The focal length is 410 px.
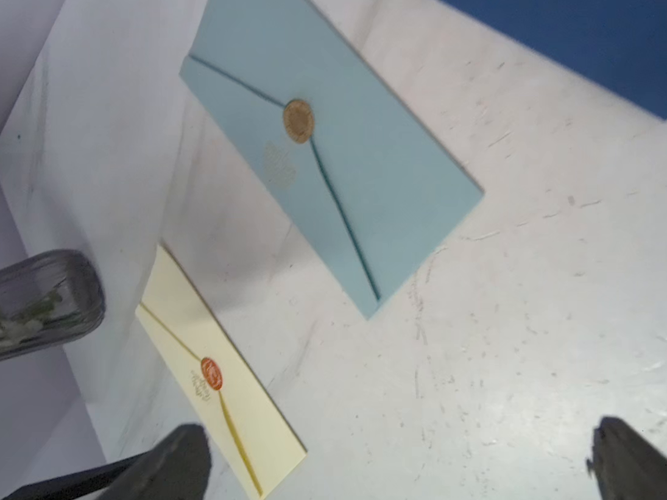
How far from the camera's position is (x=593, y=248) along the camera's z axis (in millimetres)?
168

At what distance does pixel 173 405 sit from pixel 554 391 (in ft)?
1.345

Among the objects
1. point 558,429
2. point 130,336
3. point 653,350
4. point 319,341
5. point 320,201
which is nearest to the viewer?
point 653,350

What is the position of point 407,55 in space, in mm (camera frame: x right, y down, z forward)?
(39, -93, 200)

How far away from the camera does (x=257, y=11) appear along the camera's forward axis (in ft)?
0.844

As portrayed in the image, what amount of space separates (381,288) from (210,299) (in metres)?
0.189

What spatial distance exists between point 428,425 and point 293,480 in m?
0.165

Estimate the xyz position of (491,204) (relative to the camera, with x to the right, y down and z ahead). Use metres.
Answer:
(0.079, -0.021, 0.193)

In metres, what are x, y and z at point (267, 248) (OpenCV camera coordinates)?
(-0.046, -0.002, 0.314)

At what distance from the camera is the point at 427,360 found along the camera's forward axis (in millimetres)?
245

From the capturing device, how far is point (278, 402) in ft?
1.175

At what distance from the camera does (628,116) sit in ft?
0.476

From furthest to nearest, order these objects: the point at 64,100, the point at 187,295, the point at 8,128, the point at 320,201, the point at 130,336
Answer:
the point at 8,128 → the point at 130,336 → the point at 64,100 → the point at 187,295 → the point at 320,201

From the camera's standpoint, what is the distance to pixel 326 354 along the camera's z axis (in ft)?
0.997

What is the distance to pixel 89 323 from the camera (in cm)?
54.0

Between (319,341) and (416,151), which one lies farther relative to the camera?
(319,341)

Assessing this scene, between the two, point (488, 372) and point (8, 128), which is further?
point (8, 128)

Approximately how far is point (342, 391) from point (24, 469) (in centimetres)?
59.6

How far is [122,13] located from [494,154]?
336mm

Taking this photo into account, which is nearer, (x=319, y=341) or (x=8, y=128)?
(x=319, y=341)

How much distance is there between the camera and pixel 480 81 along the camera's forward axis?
0.589 feet

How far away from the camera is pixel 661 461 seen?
7.1 centimetres
